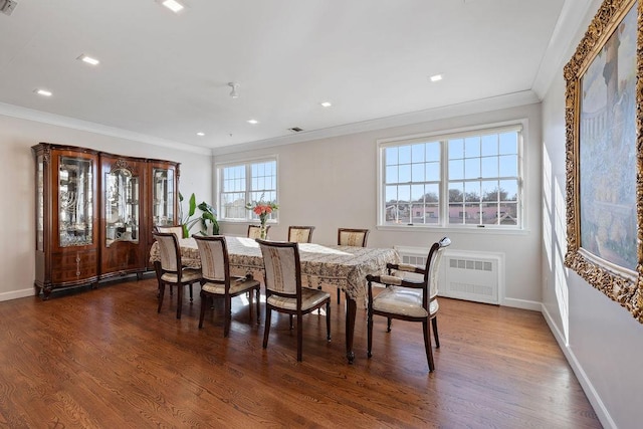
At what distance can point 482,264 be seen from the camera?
3.95 metres

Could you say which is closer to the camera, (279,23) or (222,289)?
(279,23)

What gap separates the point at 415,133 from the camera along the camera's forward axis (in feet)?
14.7

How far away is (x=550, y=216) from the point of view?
10.3ft

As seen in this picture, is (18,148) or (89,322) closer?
(89,322)

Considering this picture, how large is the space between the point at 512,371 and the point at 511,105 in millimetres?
3192

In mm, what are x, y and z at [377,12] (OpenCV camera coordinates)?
(411, -1489, 2152)

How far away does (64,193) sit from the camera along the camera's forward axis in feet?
14.2

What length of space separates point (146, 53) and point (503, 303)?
4940 mm

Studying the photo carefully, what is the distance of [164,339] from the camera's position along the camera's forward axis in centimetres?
288

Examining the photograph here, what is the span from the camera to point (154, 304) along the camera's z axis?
12.7ft

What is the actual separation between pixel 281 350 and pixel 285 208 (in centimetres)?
347

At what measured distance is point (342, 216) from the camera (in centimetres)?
516

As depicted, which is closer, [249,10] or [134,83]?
[249,10]

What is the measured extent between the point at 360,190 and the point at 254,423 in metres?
3.77

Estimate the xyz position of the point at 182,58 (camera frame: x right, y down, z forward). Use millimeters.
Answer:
(-1334, -1492, 2797)

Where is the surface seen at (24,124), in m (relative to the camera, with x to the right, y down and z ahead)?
(-4.26, -1.30, 4.19)

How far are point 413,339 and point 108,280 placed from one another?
492 cm

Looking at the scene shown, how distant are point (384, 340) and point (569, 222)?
184 cm

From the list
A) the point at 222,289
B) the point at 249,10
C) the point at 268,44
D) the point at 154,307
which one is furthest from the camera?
the point at 154,307

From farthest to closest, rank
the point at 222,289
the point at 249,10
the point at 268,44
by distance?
the point at 222,289
the point at 268,44
the point at 249,10

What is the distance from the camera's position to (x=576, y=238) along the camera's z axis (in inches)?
83.4

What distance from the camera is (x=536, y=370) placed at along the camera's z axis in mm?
2311
